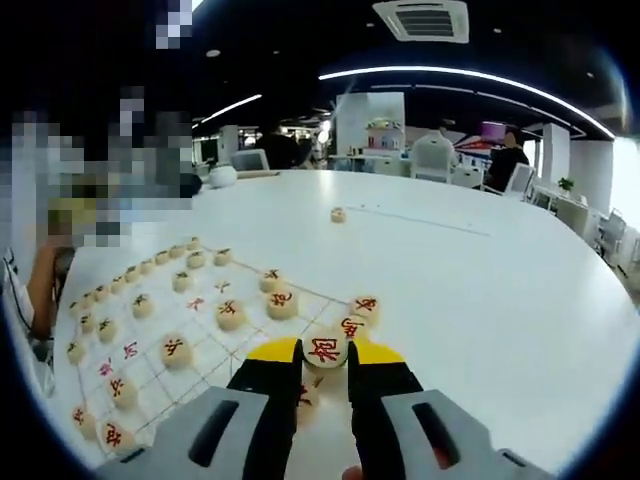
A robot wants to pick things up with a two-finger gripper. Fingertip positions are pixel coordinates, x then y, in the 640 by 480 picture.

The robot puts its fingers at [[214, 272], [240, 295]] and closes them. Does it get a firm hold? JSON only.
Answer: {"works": false, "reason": "misses"}

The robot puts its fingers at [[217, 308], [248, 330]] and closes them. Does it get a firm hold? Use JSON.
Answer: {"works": true}

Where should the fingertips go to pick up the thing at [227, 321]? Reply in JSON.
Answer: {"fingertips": [[206, 326], [256, 308]]}

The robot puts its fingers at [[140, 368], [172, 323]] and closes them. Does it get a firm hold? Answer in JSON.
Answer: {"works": false, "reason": "misses"}

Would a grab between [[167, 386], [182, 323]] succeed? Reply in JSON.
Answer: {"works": true}

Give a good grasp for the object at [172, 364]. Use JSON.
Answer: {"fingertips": [[155, 370], [199, 337]]}

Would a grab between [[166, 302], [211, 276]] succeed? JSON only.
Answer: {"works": false, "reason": "slips"}

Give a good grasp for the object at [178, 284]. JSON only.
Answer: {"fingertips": [[166, 291], [200, 275]]}

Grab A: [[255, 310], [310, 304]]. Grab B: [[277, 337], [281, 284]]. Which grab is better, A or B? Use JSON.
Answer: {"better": "A", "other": "blocked"}

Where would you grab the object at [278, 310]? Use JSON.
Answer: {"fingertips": [[254, 311], [310, 302]]}

